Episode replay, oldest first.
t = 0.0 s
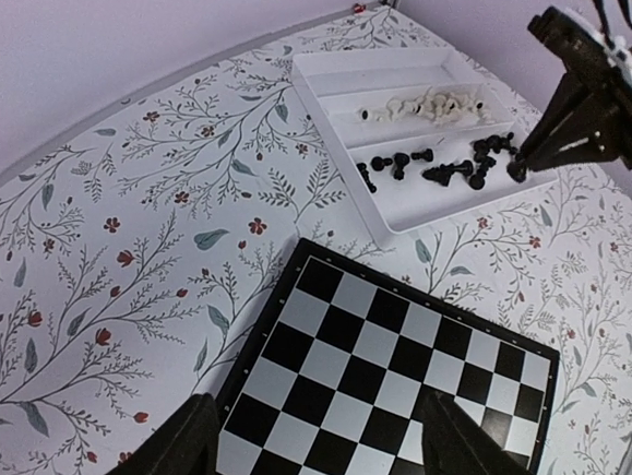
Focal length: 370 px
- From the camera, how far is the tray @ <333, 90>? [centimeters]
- 44.8 cm
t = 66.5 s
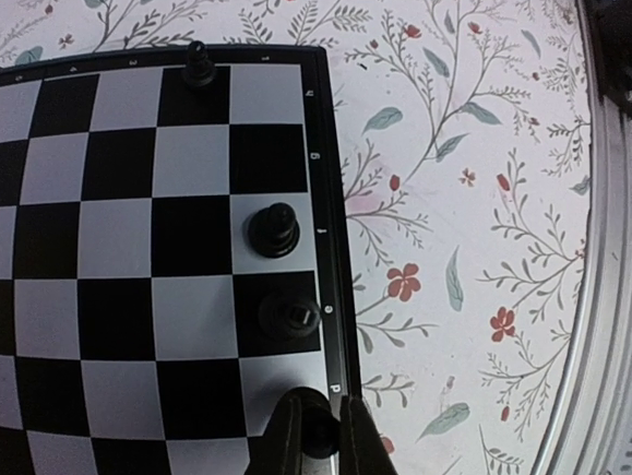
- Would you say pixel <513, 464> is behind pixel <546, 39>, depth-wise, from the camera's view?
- no
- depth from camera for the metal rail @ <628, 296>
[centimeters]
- 20.0 cm
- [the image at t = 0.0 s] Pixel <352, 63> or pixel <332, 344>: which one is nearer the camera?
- pixel <332, 344>
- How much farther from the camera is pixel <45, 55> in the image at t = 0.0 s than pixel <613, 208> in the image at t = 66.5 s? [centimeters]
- 8.1 cm
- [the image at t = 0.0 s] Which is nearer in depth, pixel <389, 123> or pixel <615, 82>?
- pixel <615, 82>
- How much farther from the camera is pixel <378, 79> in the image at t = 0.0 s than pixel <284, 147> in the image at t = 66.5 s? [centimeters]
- 32.3 cm
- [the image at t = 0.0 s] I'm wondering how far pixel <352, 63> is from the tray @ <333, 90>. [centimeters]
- 6.4 cm
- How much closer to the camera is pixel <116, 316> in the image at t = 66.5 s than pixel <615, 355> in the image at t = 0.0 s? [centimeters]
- 20.2 cm
